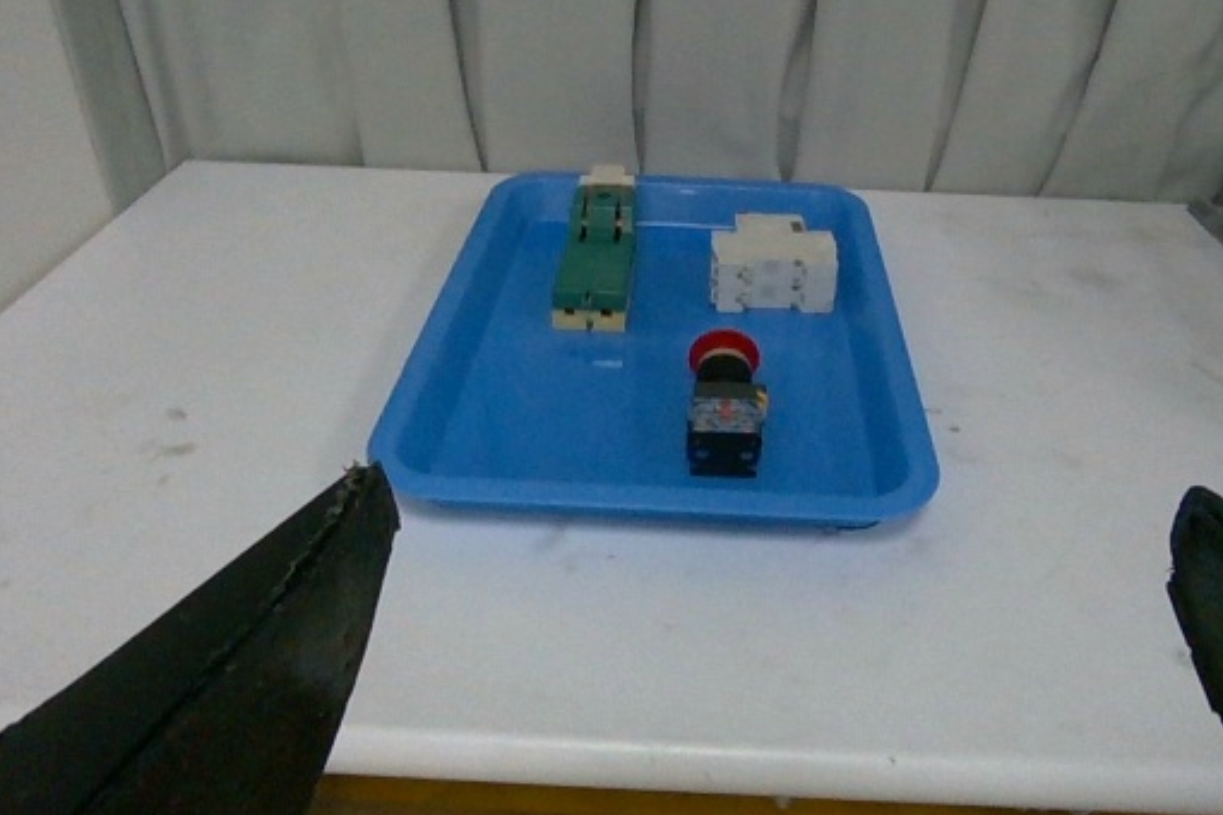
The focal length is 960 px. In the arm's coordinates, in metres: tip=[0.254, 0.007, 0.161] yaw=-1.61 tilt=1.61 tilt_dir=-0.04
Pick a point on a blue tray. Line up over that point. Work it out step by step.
Blue tray: pixel (476, 409)
Spot straight below the gripper: below the picture
Offset right in the picture ~ -0.108 m
Offset up in the picture ~ 0.346 m
Picture right, in the arm's axes = (cos(yaw), sin(yaw)) = (cos(-1.61), sin(-1.61)) = (-0.039, -0.999)
Picture up, in the arm's axes = (-sin(yaw), cos(yaw)) = (0.999, -0.039)
Move = offset right * picture right + offset up * picture up = -0.108 * (-0.039, -0.999) + 0.346 * (0.999, -0.039) = (0.350, 0.094) m
New position = tip + move = (0.254, 0.007) + (0.350, 0.094) = (0.604, 0.101) m
Length of the move = sqrt(0.350**2 + 0.094**2) = 0.362 m
Lined up before moving (within 0.02 m)? 0.362 >= 0.02, so no
